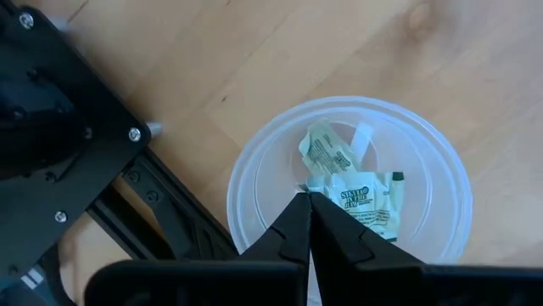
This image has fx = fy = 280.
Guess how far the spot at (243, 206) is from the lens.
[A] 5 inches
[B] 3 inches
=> A
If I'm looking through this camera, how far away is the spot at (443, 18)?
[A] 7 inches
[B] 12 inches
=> A
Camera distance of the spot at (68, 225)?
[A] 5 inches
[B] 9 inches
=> B
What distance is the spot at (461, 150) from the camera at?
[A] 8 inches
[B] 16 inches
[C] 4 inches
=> A
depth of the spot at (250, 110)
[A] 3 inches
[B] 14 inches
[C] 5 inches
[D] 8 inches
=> D
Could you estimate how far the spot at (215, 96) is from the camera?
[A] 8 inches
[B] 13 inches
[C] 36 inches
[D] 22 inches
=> A
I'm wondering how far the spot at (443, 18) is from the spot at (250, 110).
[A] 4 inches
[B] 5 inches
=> B
